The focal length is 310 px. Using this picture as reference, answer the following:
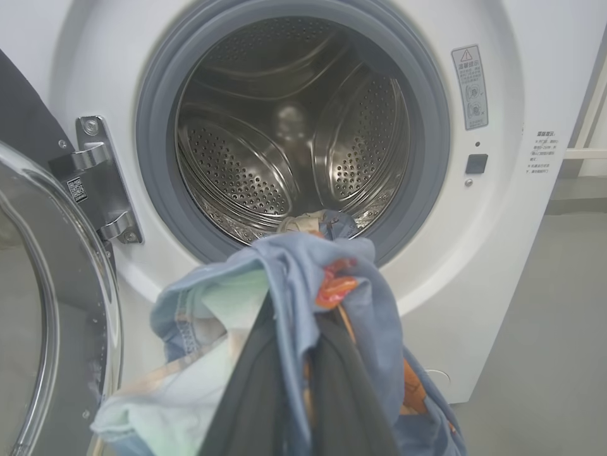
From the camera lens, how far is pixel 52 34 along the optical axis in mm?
243

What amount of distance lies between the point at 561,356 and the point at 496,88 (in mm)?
637

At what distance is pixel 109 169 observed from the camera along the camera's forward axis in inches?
12.36

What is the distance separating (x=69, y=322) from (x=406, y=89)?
35.4 cm

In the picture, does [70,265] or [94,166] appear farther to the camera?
[94,166]

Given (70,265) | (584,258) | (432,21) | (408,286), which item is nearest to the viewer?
(70,265)

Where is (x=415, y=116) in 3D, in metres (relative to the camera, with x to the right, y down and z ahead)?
(0.118, -0.118, 0.327)

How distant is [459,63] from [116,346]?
376 mm

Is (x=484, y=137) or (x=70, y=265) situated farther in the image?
(x=484, y=137)

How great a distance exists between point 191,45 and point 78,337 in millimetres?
250

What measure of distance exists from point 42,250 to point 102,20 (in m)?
0.20

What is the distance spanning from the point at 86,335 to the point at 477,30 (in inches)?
16.15

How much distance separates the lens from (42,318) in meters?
0.23

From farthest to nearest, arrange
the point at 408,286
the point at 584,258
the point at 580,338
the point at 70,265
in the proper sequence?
the point at 584,258 > the point at 580,338 > the point at 408,286 > the point at 70,265

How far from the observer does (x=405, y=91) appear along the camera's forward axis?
314 mm

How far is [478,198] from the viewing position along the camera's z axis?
14.39 inches

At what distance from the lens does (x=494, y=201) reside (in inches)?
14.17

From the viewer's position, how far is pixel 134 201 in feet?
1.12

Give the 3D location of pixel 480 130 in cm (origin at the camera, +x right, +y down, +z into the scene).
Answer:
(18.8, -10.4, 32.6)

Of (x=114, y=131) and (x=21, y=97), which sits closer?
(x=21, y=97)

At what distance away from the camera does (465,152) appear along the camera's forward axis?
1.109 ft

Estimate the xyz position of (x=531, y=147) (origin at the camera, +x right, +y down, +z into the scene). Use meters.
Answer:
(0.242, -0.085, 0.321)

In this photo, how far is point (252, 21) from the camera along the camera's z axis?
10.24 inches
